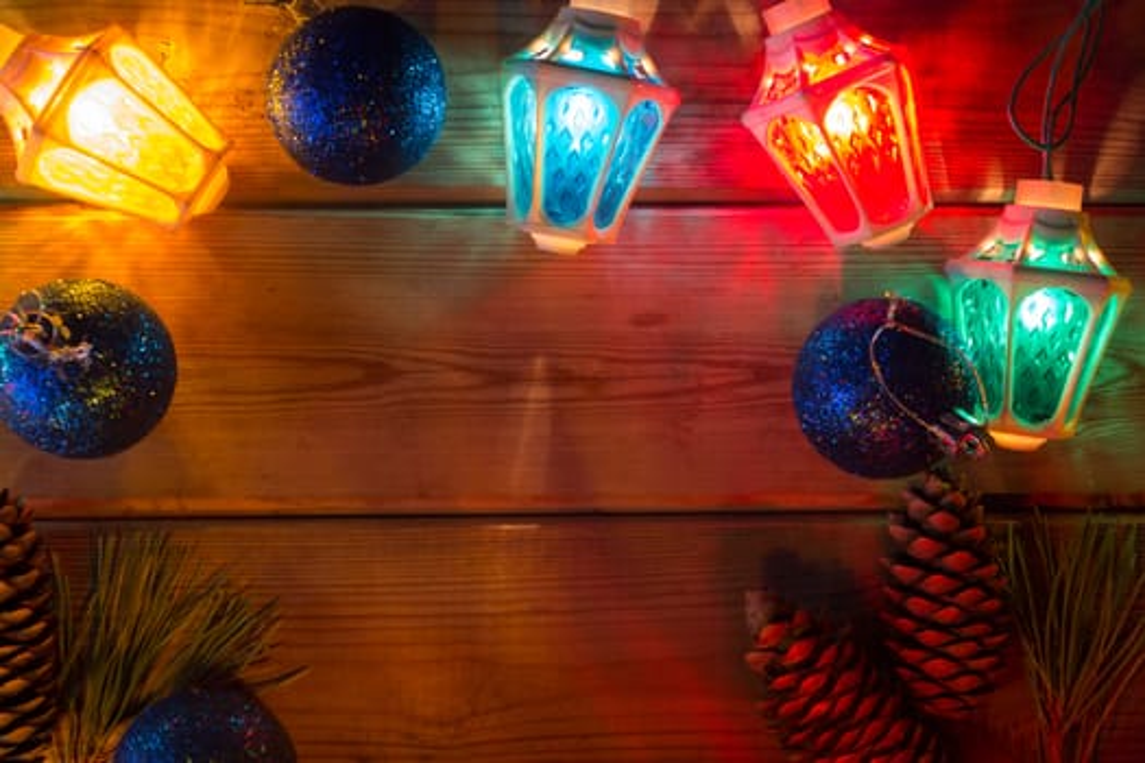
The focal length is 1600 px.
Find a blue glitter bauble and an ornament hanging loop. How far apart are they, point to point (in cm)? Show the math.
Blue glitter bauble: at (866, 402), depth ≈ 39.1 cm
Ornament hanging loop: at (949, 424), depth ≈ 39.1 cm
Difference across the image ≈ 2.1 cm
Depth difference = 39.1 - 39.1 = 0.0 cm
Distance = √(difference across the image² + depth difference²) = √(2.1² + 0.0²) = 2.1 cm
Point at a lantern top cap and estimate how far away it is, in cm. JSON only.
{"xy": [1050, 195], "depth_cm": 41.0}
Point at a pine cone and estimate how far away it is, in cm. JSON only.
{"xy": [945, 598], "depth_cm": 40.9}
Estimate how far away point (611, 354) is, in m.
0.440
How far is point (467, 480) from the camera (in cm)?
43.7
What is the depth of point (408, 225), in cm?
44.0
